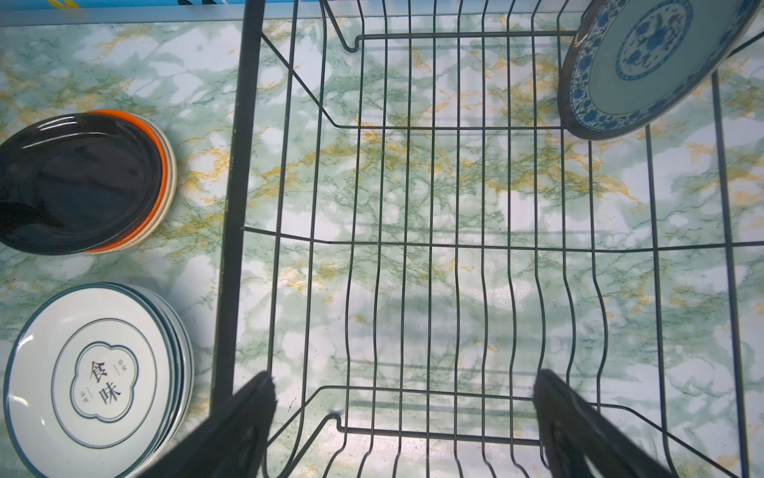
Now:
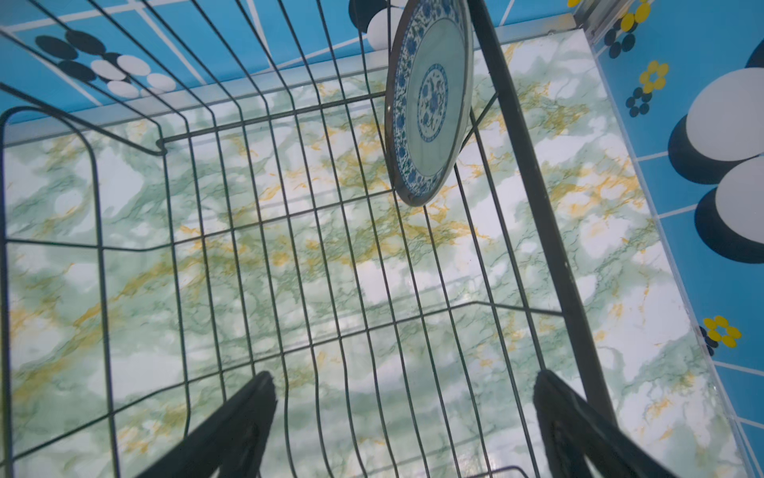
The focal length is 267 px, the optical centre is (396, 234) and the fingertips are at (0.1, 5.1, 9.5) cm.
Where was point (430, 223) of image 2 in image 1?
[581, 172]
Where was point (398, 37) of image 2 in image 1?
out of view
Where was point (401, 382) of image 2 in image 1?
[522, 305]
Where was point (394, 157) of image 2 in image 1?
[567, 98]
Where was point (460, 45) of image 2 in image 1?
out of view
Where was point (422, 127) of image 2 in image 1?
[625, 66]
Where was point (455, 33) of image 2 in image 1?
out of view
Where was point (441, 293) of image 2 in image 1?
[579, 239]
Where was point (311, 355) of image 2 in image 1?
[446, 258]
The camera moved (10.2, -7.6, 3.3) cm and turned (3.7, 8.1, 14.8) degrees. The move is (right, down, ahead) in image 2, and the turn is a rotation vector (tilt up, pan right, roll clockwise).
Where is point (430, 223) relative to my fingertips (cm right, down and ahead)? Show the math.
Match in image 1: (581, 172)
Lens distortion: small
Corrected for the turn = (581, 172) rotated by (-3.7, -8.1, -14.8) degrees = (510, 157)
Parallax in x = 510 - 430 = 80 px
Pixels from centre = 510 - 396 = 114 px
Depth = (focal length * move right - pixels from centre * move ahead) / parallax = (267 * 10.2 - 114 * 3.3) / 80 = (2723.4 - 376.2) / 80 = 2347.2 / 80 = 29.3 cm
Right of the camera = (x - centre x) * depth / focal length = (430 - 396) * 29.3 / 267 = 3.7 cm
Down from the camera = (y - centre y) * depth / focal length = (223 - 234) * 29.3 / 267 = -1.2 cm
From the fingertips = (right, down, depth) - fingertips = (3.7, -1.2, 29.3) - (0.1, 5.1, 9.5) = (3.6, -6.3, 19.8) cm
Would closing now pinch that exact spot? no
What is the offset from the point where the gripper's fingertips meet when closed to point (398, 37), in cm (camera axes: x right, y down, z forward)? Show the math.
Match in image 1: out of view, so can't triangulate
Depth by eye ≈ 24.0 cm
Right of the camera ≈ 0.1 cm
Down from the camera ≈ -16.5 cm
From the fingertips = (right, down, depth) - fingertips = (0.1, -16.5, 24.0) - (0.1, 5.1, 9.5) = (0.0, -21.6, 14.5) cm
Would closing now pinch that exact spot? no
